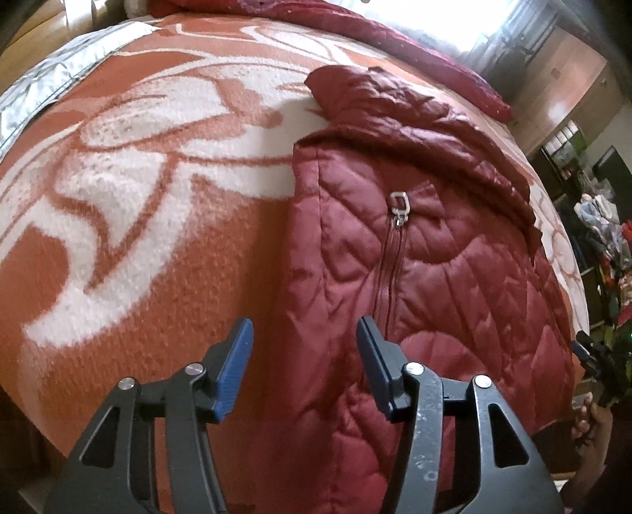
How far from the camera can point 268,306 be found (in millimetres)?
165

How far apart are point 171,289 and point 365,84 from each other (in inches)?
11.95

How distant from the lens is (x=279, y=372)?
0.123 meters

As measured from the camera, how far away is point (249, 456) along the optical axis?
0.113 m

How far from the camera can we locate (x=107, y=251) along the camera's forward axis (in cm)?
14.3

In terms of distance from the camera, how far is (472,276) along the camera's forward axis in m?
0.183

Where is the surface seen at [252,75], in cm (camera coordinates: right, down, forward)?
(-8.7, -30.5, 31.7)

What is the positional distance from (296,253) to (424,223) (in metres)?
0.122

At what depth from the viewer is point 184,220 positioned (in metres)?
0.172

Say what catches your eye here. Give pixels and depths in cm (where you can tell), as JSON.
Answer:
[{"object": "grey sheet", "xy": [47, 79]}, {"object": "dark red quilted jacket", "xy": [435, 277], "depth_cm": 17.0}, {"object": "crimson quilt", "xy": [436, 65]}]

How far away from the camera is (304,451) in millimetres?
106

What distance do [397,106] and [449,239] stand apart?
172 mm

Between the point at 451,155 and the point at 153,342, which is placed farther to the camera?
the point at 451,155

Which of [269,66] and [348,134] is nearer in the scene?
[348,134]

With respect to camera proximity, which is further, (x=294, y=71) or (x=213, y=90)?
(x=294, y=71)

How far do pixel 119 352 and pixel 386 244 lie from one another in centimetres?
20.4

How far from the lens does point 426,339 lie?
0.145 m

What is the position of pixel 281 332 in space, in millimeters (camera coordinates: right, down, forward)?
(-13, 41, 131)
